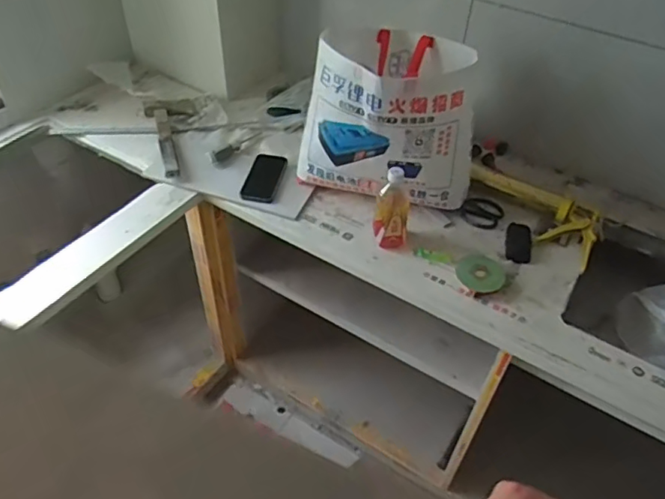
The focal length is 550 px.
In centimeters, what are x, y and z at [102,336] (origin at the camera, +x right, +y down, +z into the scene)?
(-79.3, 30.1, 188.4)

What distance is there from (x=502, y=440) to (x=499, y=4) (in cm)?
104.3

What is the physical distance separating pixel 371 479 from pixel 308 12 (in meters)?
1.425

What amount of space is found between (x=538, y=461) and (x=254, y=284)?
2.932 ft

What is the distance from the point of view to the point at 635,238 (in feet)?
4.182

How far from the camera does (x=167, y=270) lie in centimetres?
190.8

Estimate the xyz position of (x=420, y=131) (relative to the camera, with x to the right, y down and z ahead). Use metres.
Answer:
(0.171, -0.229, 1.057)

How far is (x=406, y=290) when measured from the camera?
1.131 metres

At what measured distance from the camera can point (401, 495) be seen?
5.605ft

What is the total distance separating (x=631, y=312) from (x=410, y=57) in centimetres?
75.7

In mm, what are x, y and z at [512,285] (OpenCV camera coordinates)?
(368, 74, 1115)

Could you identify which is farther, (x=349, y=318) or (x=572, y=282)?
(x=349, y=318)

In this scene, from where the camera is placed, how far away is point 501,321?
1054mm

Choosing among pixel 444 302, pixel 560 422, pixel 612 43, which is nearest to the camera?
pixel 444 302

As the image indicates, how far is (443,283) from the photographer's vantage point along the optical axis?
1.111 m

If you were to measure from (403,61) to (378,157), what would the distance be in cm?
26.8

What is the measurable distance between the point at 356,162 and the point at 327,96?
0.156m

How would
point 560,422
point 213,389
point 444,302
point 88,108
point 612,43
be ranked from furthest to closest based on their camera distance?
point 213,389
point 88,108
point 612,43
point 560,422
point 444,302

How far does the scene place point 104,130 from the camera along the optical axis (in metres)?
1.443

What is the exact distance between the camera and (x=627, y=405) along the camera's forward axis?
3.190 ft

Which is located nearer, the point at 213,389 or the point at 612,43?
the point at 612,43

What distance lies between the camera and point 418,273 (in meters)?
1.130

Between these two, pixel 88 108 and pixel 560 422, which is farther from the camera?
pixel 88 108
